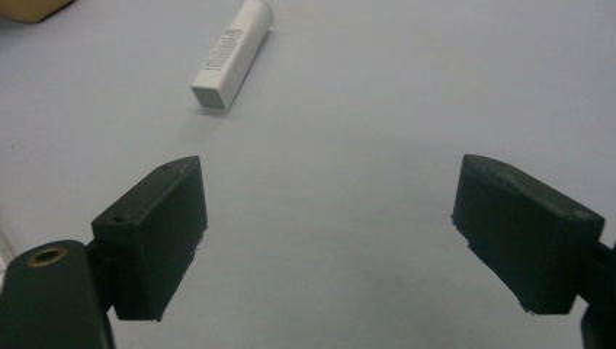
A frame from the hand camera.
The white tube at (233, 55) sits 19 cm from the camera.
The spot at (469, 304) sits 12 cm from the camera.
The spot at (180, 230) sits 8 cm from the camera.
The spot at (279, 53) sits 22 cm from the camera.
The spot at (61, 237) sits 16 cm from the camera.
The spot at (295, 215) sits 15 cm from the camera.
